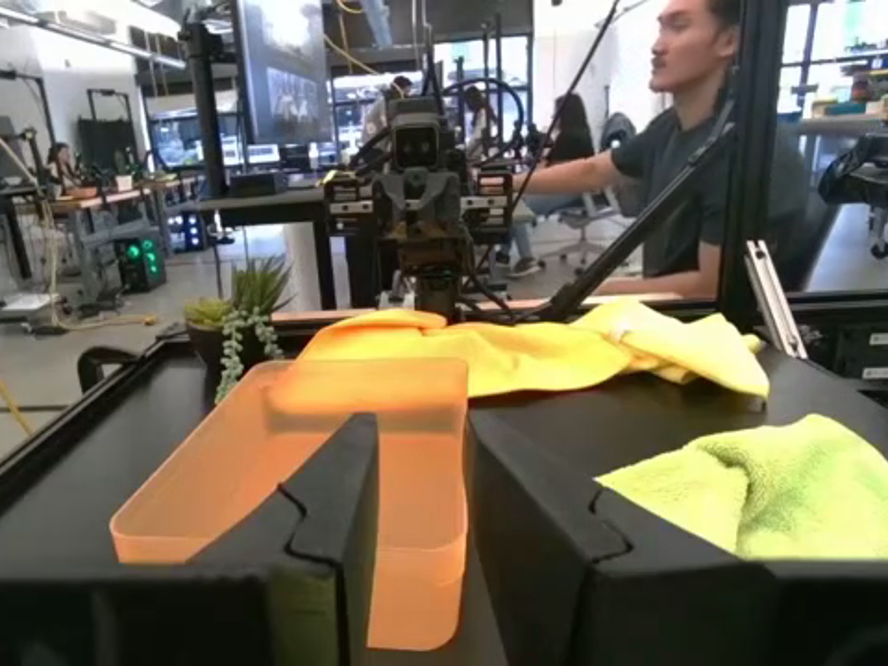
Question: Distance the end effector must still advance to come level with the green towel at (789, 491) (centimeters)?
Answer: about 21.4 cm

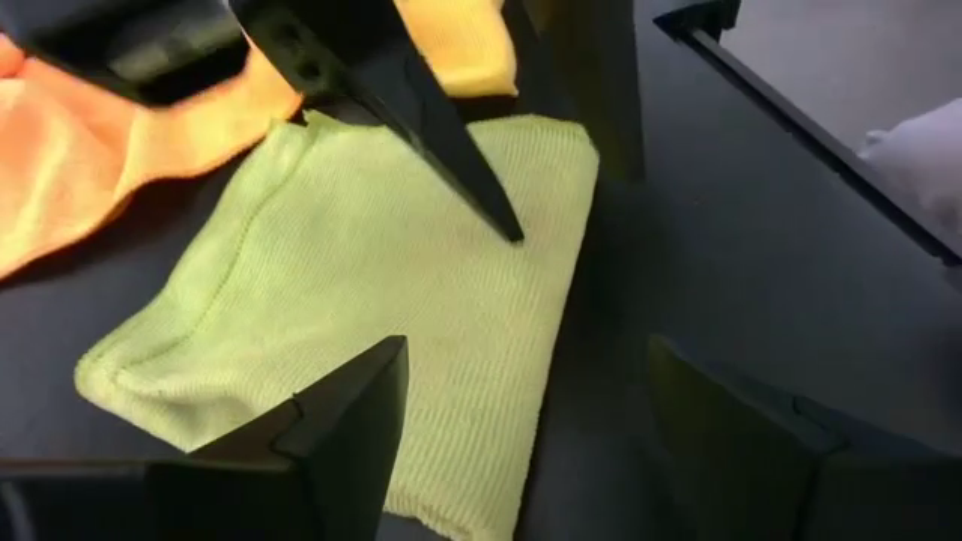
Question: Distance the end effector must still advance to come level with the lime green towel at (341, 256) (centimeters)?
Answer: about 8.7 cm

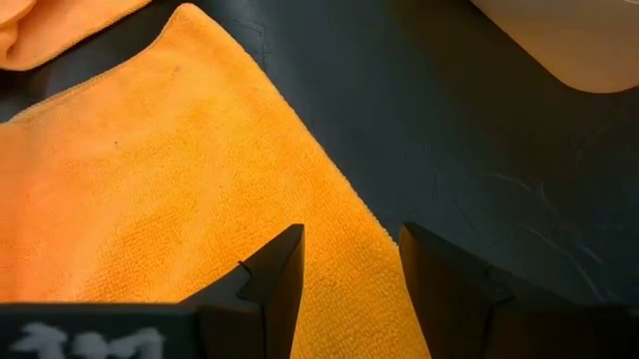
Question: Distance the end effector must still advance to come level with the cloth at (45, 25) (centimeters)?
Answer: about 23.1 cm

